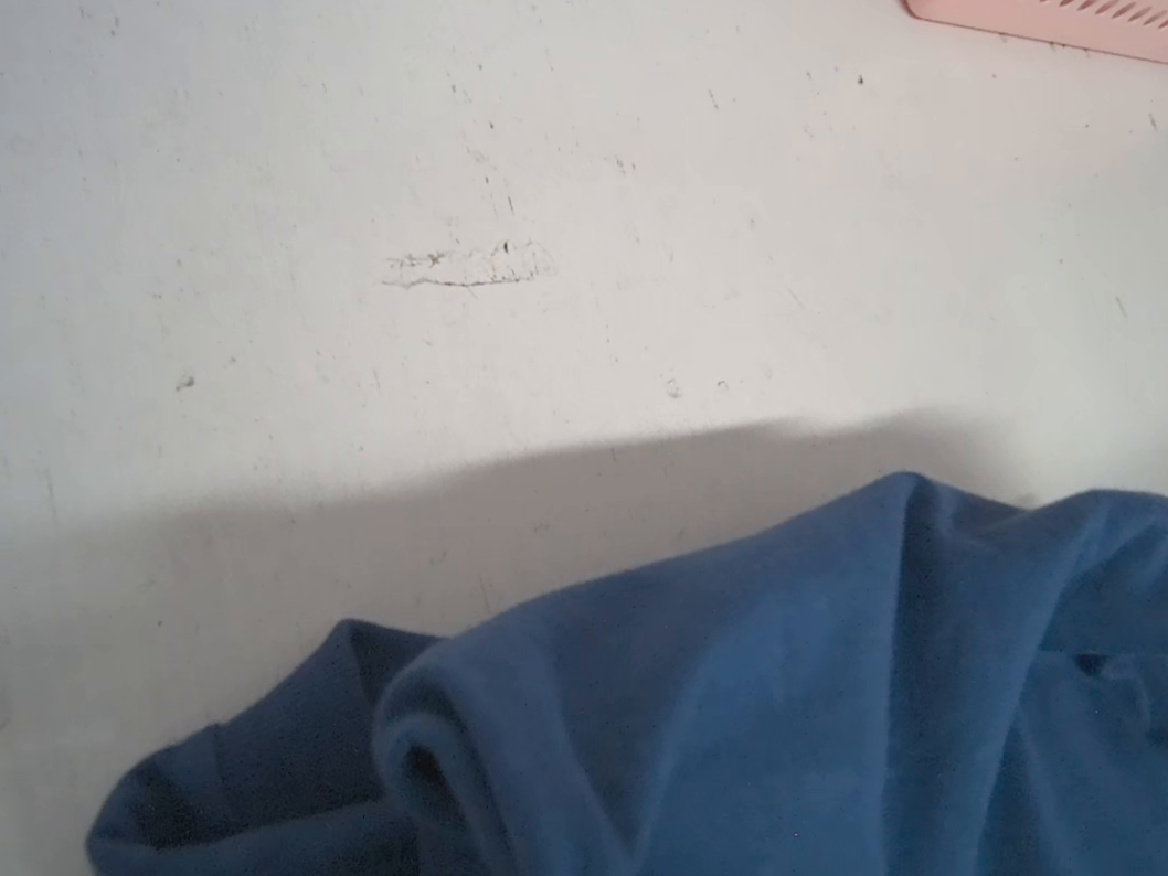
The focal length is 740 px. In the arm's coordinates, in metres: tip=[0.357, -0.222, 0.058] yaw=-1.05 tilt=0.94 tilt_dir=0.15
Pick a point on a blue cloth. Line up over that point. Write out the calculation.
Blue cloth: pixel (1065, 864)
Going straight down, the gripper lands at: (414, 815)
Gap right in the picture ~ 0.131 m
Gap up in the picture ~ -0.012 m
Picture right, in the arm's axes = (cos(yaw), sin(yaw)) = (cos(-1.05), sin(-1.05)) = (0.498, -0.867)
Picture up, in the arm's axes = (-sin(yaw), cos(yaw)) = (0.867, 0.498)
Move = gap right * picture right + gap up * picture up = 0.131 * (0.498, -0.867) + (-0.012) * (0.867, 0.498) = (0.055, -0.120) m
Goal = tip + move = (0.357, -0.222) + (0.055, -0.120) = (0.412, -0.342) m
Length of the move = sqrt(0.055**2 + (-0.120)**2) = 0.132 m
Lined up to begin with (within 0.02 m)? 0.132 >= 0.02, so no
